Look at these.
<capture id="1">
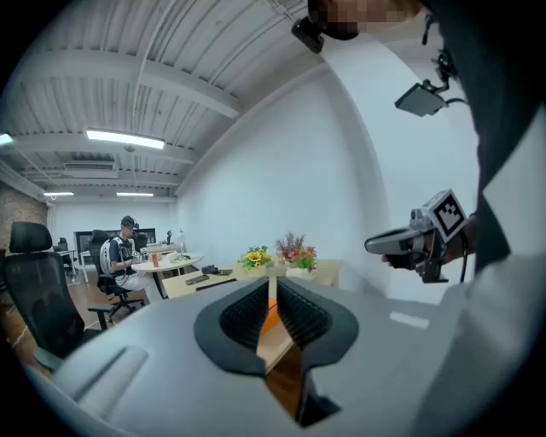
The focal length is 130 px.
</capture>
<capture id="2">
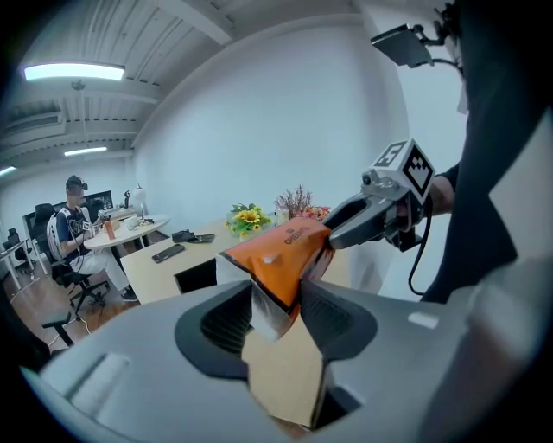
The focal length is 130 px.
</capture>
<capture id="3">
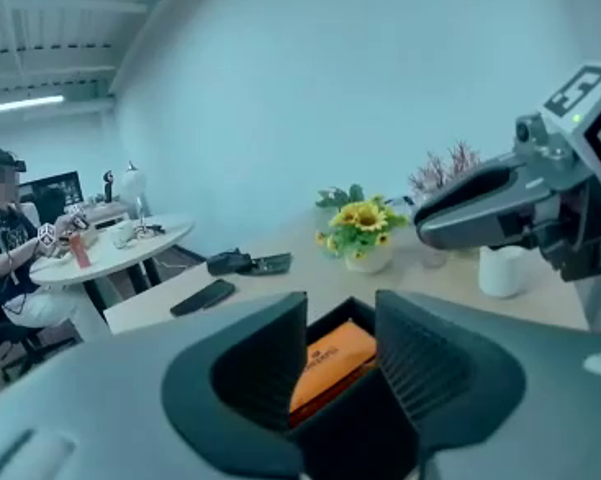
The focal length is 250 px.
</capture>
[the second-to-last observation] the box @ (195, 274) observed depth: 0.33m
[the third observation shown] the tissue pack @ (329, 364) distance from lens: 0.31m
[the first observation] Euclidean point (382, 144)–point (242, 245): 1.80m
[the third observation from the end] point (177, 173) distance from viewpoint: 3.65m
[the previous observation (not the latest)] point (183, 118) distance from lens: 1.36m
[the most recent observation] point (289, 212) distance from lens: 1.55m
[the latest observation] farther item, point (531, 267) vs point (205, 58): Point (205, 58)
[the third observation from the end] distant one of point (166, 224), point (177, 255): Point (166, 224)
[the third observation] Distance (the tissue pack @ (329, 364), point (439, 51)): 1.02m
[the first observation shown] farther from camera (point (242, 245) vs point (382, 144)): Point (242, 245)
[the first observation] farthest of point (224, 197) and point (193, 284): Point (224, 197)
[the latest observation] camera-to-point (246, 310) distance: 0.09m
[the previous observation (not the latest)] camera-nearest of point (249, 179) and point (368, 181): Point (368, 181)
